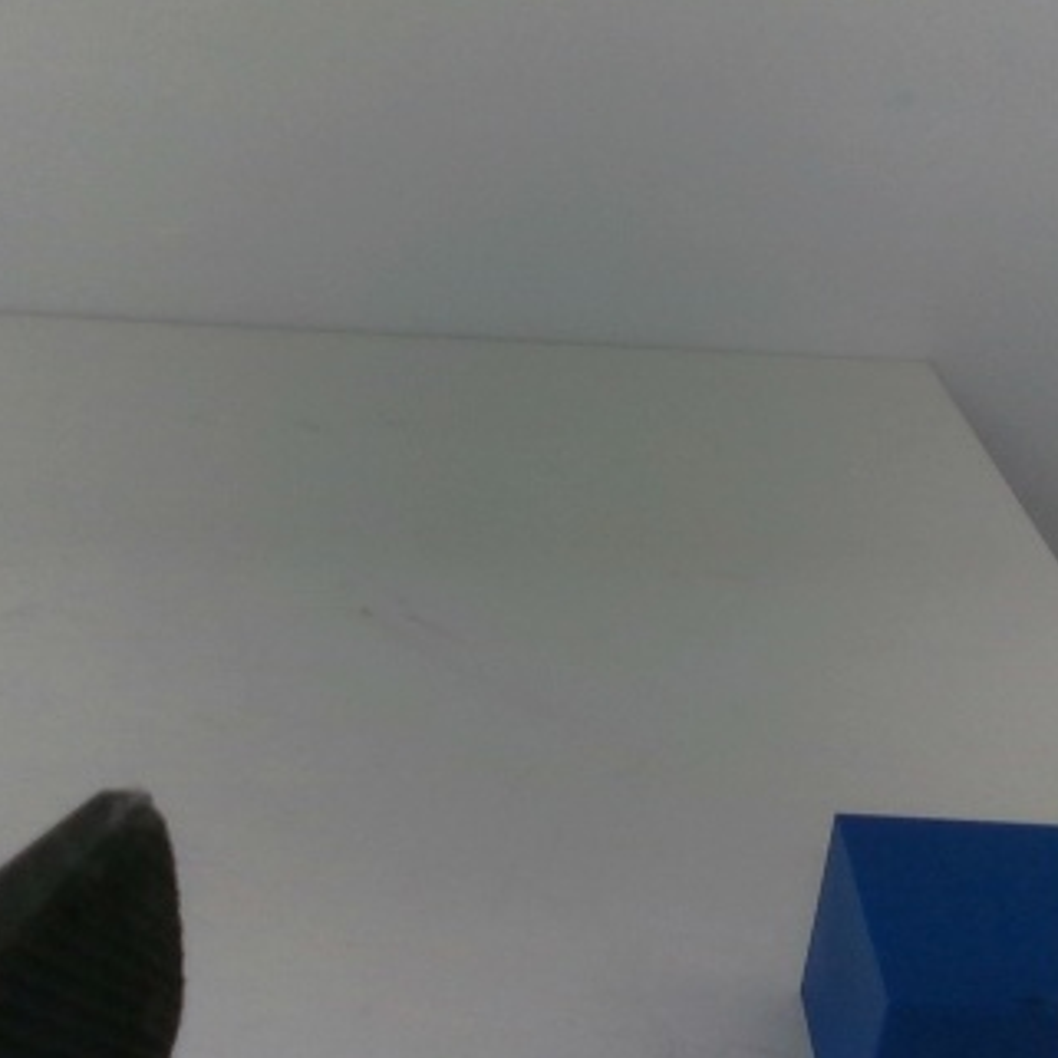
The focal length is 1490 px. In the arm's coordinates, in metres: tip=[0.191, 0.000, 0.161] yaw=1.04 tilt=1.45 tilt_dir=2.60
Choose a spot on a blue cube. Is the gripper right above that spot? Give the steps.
Blue cube: pixel (937, 954)
Spot straight below the gripper: below the picture
Error right in the picture ≈ 0.071 m
Error up in the picture ≈ 0.108 m
Picture right, in the arm's axes = (cos(yaw), sin(yaw)) = (cos(1.04), sin(1.04)) = (0.506, 0.862)
Picture up, in the arm's axes = (-sin(yaw), cos(yaw)) = (-0.862, 0.506)
Move = error right × picture right + error up × picture up = 0.071 × (0.506, 0.862) + 0.108 × (-0.862, 0.506) = (-0.057, 0.116) m
New position = tip + move = (0.191, 0.000) + (-0.057, 0.116) = (0.134, 0.116) m
Distance to move = √((-0.057)² + 0.116²) = 0.129 m
Lined up (within 0.02 m)? 0.129 ≥ 0.02, so no
